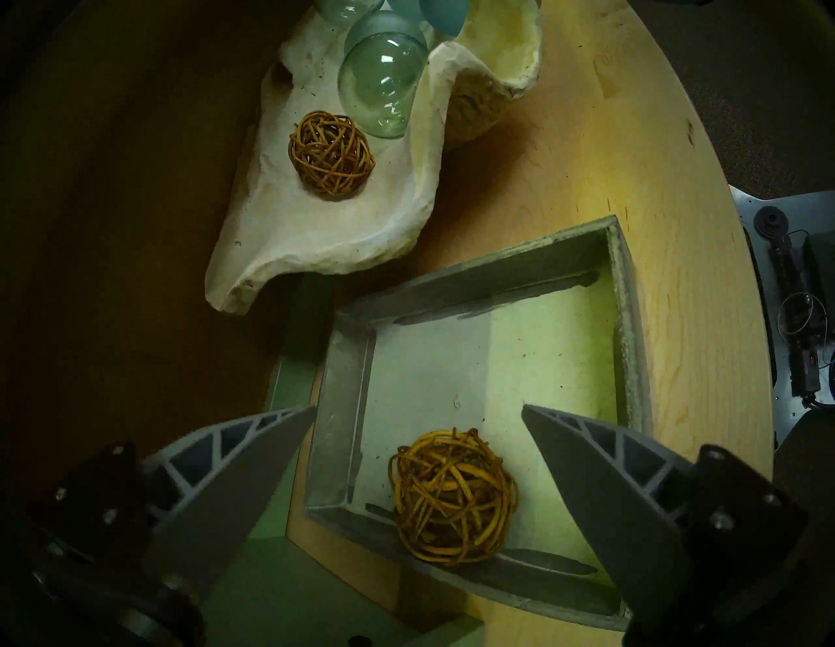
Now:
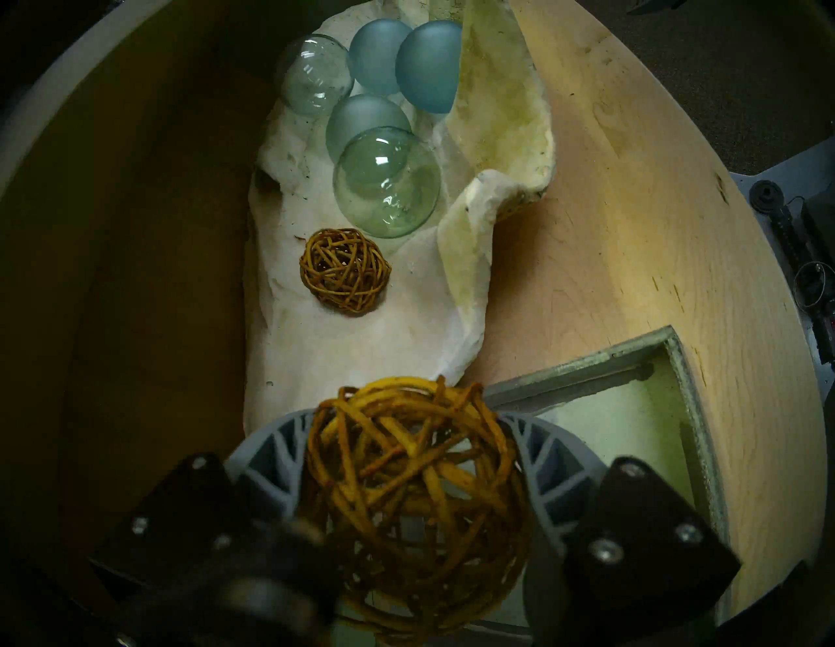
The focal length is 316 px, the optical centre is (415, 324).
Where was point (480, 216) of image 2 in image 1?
[438, 72]
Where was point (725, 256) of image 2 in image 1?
[679, 187]
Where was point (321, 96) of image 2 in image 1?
[351, 9]
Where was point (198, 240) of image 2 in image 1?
[206, 115]
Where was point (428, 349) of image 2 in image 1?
[383, 217]
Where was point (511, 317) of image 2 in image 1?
[476, 228]
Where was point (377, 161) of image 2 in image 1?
[382, 58]
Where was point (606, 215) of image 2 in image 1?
[581, 145]
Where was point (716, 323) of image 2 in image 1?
[657, 243]
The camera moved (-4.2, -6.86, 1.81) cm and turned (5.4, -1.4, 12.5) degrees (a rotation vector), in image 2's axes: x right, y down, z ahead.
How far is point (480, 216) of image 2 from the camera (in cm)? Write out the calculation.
In image 1: (438, 72)
Lens distortion: too large to triangulate
Estimated depth ≈ 14.7 cm
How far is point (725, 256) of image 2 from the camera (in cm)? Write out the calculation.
In image 1: (679, 187)
Lens distortion: too large to triangulate
Estimated depth ≈ 17.5 cm
